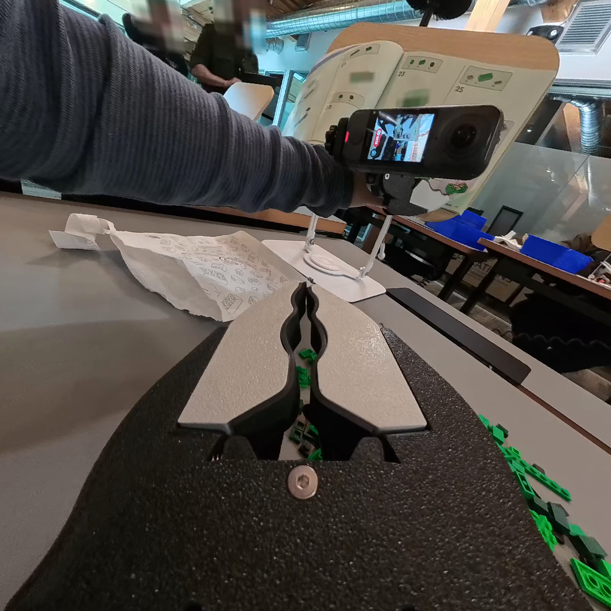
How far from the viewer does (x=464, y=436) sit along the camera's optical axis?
0.061 m

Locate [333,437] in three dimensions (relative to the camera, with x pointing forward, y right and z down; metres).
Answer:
(0.072, 0.008, 0.037)

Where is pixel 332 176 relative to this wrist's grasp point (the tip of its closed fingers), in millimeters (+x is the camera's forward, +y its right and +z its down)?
(114, 27, -120)

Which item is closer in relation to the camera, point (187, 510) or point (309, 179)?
point (187, 510)

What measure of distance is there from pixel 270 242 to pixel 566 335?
1.553 metres

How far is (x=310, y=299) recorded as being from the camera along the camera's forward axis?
117 millimetres

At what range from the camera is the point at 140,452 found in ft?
0.188

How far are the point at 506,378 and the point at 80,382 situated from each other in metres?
0.486

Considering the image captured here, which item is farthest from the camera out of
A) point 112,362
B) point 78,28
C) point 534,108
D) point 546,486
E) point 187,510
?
point 534,108

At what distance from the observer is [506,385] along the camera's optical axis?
1.135 feet

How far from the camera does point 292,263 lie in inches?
17.87

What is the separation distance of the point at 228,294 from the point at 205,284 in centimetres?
2.4

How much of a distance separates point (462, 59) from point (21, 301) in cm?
55.4

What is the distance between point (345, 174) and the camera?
10.53 inches

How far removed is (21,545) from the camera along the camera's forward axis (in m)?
0.102

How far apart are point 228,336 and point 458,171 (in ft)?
0.646

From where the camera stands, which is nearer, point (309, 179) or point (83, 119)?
point (83, 119)

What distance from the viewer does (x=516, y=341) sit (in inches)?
54.30

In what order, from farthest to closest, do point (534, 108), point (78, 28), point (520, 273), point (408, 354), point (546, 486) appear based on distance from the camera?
point (520, 273) > point (534, 108) > point (546, 486) > point (78, 28) > point (408, 354)

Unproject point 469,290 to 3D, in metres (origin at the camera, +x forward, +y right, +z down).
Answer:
(3.638, 2.328, -0.210)

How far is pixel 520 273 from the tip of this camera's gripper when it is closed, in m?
1.649

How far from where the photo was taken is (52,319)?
19.5 centimetres

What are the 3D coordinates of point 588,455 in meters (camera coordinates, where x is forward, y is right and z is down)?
(0.275, 0.304, 0.161)

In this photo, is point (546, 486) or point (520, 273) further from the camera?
point (520, 273)

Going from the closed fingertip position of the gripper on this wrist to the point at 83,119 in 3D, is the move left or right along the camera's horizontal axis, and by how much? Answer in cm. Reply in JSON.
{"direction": "left", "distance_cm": 12.3}

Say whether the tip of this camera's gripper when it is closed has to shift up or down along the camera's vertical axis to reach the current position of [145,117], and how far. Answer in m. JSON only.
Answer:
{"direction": "up", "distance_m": 0.106}

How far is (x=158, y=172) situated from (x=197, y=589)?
211 millimetres
